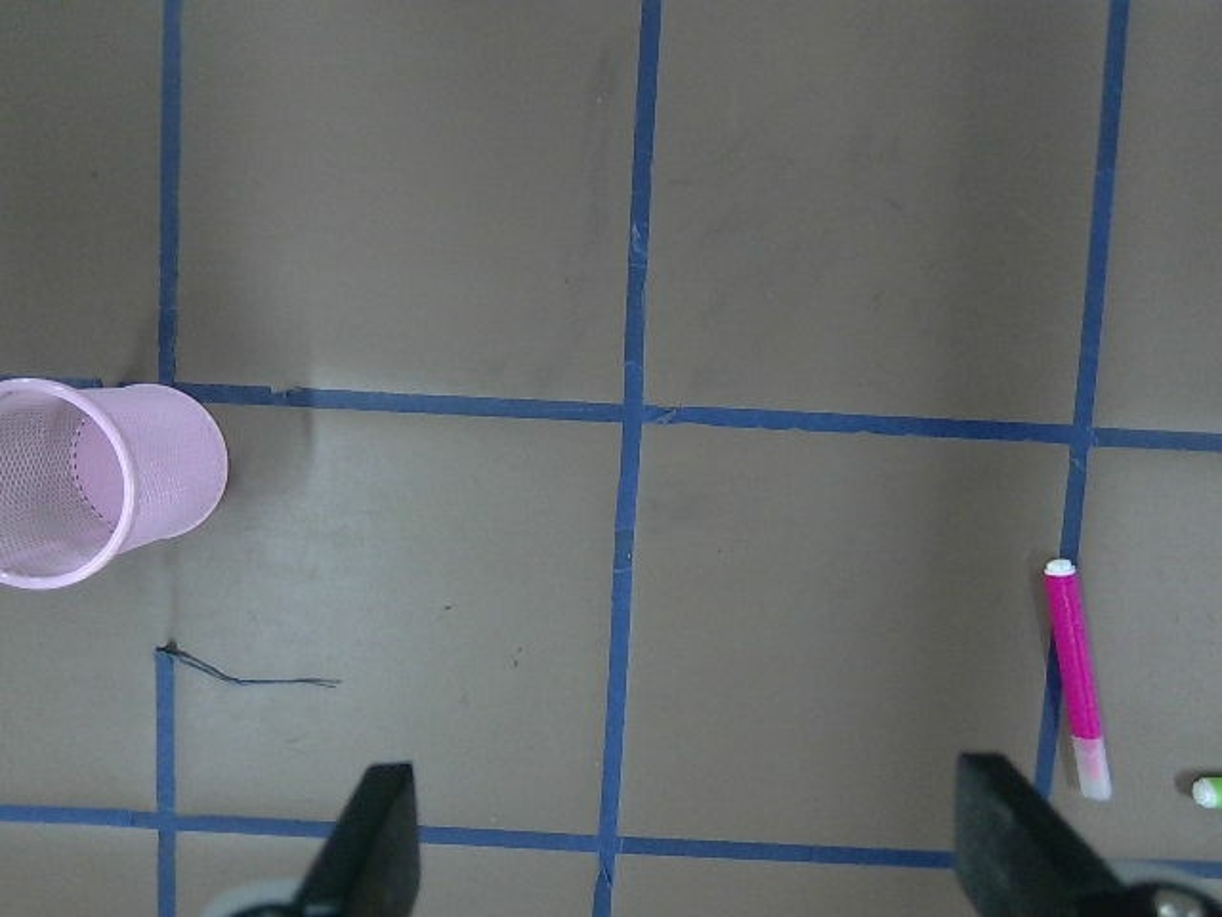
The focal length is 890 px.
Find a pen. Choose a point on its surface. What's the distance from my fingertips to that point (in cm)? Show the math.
Where the fingertips would meet: at (680, 778), depth ~ 16.0 cm
Pen: at (1072, 639), depth ~ 47.1 cm
Ahead = object depth - fingertip depth = 47.1 - 16.0 = 31.1 cm
Right of the fingertips ~ 23.1 cm
Down from the fingertips ~ 3.8 cm
Distance = sqrt(ahead**2 + right**2 + down**2) = sqrt(31.1**2 + 23.1**2 + 3.8**2) = 38.9 cm
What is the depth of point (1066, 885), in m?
0.11
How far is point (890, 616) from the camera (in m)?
0.48
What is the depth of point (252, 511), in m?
0.48
